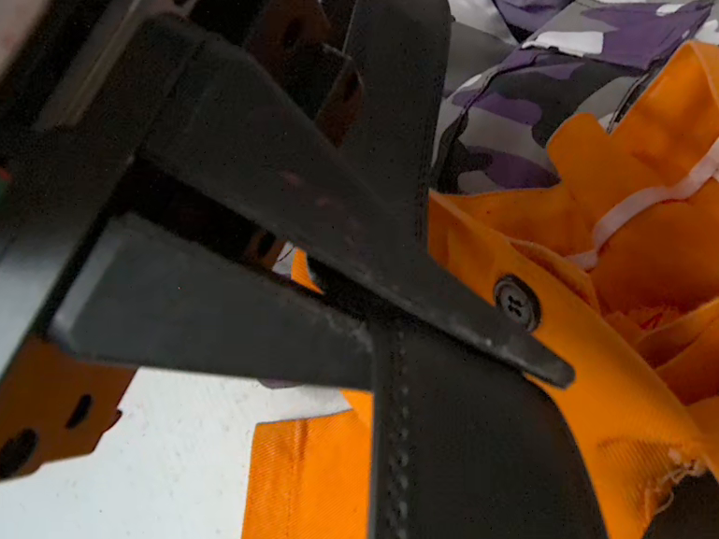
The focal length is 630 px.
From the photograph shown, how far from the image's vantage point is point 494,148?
325mm

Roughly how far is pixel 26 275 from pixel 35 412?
0.071ft

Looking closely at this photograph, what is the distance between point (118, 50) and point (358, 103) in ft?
0.195

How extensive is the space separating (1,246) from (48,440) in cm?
3.2

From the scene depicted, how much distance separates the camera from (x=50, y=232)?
10.7 centimetres

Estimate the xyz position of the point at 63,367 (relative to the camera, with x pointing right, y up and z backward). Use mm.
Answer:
(-45, -14, -116)

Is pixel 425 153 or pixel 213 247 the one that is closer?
pixel 213 247

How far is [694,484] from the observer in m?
0.152

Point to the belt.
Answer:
[461,463]

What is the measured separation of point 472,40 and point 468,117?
0.110m

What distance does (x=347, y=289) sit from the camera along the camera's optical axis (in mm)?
113

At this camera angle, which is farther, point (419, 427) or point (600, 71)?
point (600, 71)

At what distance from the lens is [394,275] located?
0.350 ft

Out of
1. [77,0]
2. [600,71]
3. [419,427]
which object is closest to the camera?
[419,427]

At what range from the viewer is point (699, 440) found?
14.3cm

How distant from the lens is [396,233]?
0.353ft

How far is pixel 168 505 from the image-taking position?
35.8 centimetres

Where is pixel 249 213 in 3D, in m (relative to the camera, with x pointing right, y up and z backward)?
(-0.016, 0.008, -0.105)
